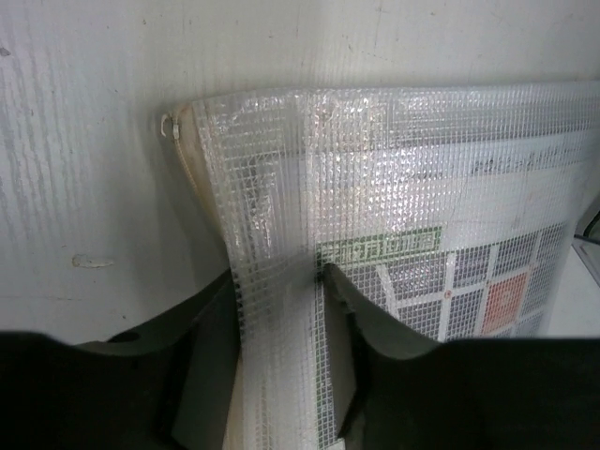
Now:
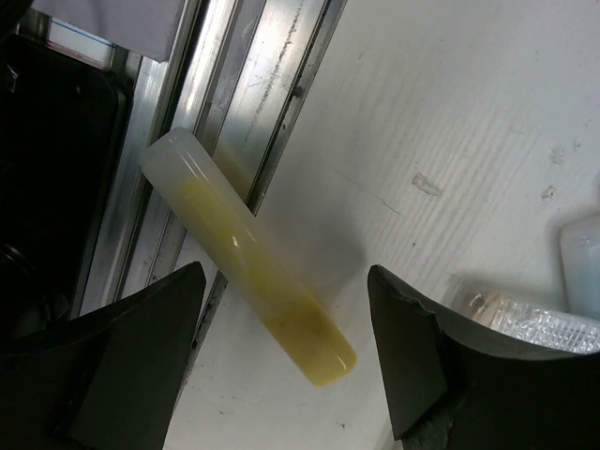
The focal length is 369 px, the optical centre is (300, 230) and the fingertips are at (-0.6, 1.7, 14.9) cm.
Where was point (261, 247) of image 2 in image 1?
out of view
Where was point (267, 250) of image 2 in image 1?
out of view
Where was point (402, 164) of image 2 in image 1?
[48, 254]
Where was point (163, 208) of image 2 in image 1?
out of view
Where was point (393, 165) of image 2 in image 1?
[37, 259]
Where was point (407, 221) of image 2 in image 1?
[97, 301]
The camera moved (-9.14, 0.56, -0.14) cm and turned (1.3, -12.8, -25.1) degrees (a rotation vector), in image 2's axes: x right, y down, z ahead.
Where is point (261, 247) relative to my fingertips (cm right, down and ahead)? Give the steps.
Same point in image 1: out of view, so can't triangulate
Depth by eye ≈ 13.5 cm
Right of the camera = (x - centre x) × depth / focal length = (261 - 300) × 13.5 / 369 = -1.4 cm
Down from the camera = (y - centre y) × depth / focal length = (247 - 230) × 13.5 / 369 = 0.6 cm
From the fingertips = (right, down, depth) - fingertips = (-1.4, 0.6, 13.5) - (-0.6, 1.7, 14.9) = (-0.8, -1.1, -1.4) cm
Would the fingertips close on that exact spot? maybe
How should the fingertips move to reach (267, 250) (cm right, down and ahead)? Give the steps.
Same point in image 1: out of view, so can't triangulate
Depth by eye ≈ 13.7 cm
Right of the camera = (x - centre x) × depth / focal length = (267 - 300) × 13.7 / 369 = -1.2 cm
Down from the camera = (y - centre y) × depth / focal length = (250 - 230) × 13.7 / 369 = 0.7 cm
From the fingertips = (right, down, depth) - fingertips = (-1.2, 0.7, 13.7) - (-0.6, 1.7, 14.9) = (-0.6, -1.0, -1.2) cm
Would the fingertips close on that exact spot? maybe
